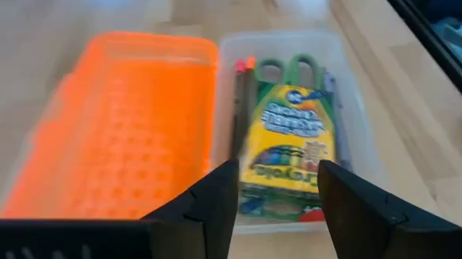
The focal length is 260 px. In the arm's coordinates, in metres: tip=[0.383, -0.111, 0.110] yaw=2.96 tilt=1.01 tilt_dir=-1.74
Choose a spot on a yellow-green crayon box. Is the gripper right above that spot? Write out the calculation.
Yellow-green crayon box: pixel (287, 144)
Spot straight below the gripper: (271, 243)
Offset right in the image ≈ 0.015 m
Offset up in the image ≈ 0.065 m
Image right, in the arm's axes = (cos(yaw), sin(yaw)) = (cos(2.96), sin(2.96)) = (-0.984, 0.181)
Image up, in the arm's axes = (-sin(yaw), cos(yaw)) = (-0.181, -0.984)
Move = offset right * image right + offset up * image up = 0.015 * (-0.984, 0.181) + 0.065 * (-0.181, -0.984) = (-0.027, -0.061) m
New position = tip + move = (0.383, -0.111) + (-0.027, -0.061) = (0.356, -0.172) m
Distance to move = sqrt((-0.027)^2 + (-0.061)^2) = 0.067 m
Lined up (within 0.02 m)? 0.067 >= 0.02, so no
